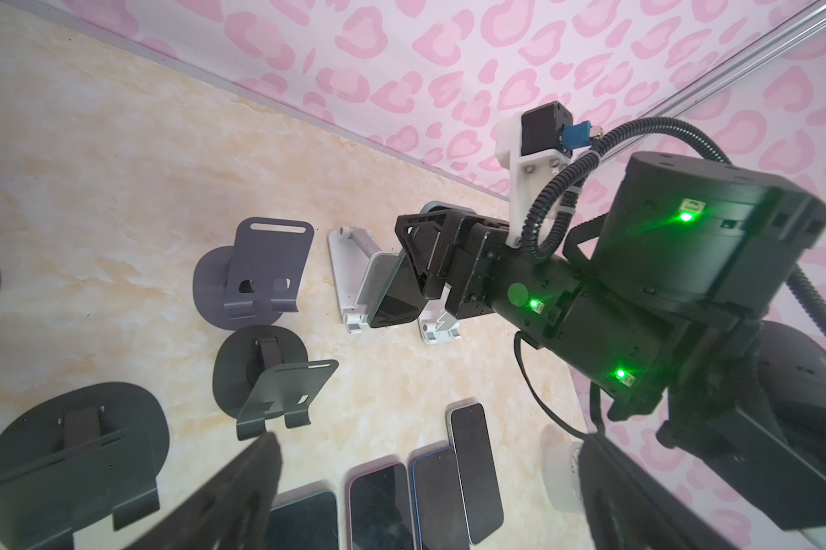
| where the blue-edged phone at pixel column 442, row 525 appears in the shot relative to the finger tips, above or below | below |
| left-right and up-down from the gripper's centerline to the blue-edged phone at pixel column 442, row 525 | 14 mm to the right, then 316 mm down |
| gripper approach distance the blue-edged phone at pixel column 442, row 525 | 132 mm |
